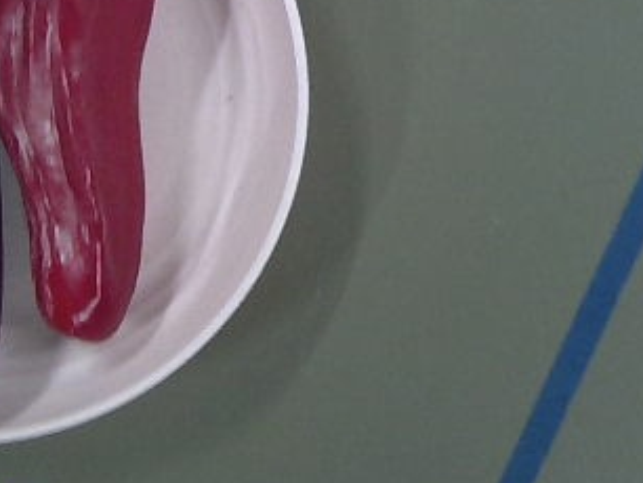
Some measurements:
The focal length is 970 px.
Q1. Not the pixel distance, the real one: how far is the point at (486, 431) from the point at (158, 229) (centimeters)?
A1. approx. 13.7 centimeters

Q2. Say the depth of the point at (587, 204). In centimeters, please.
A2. approx. 34.6 centimeters

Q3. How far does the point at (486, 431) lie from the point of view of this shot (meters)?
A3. approx. 0.356 meters

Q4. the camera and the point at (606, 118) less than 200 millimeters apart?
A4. no

